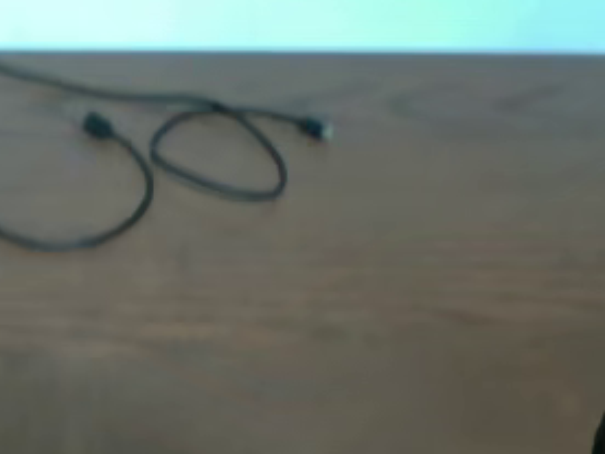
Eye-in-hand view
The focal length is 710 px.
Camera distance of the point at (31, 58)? 594 mm
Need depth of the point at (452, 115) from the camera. 608 mm
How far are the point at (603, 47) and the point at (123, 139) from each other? 518 mm
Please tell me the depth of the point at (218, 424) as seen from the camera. 346 mm
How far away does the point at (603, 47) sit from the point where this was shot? 747 mm
